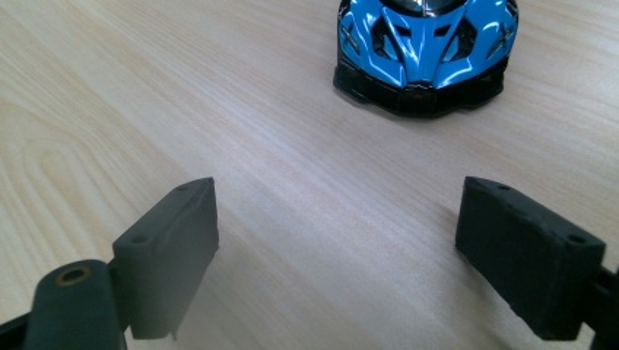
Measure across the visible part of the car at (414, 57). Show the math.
Actual span ≈ 6.3 cm
Endpoints: (337, 57), (508, 57)
Span in pixels = 508 - 337 = 171 px
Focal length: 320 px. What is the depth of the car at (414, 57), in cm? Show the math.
Distance from the camera = focal length · actual span / span in pixels = 320 · 6.3 / 171 = 11.8 cm
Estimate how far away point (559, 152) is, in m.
0.113
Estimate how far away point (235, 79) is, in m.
0.149
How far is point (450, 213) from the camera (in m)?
0.107
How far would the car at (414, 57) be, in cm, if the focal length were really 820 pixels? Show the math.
Distance from the camera = focal length · actual span / span in pixels = 820 · 6.3 / 171 = 30.2 cm
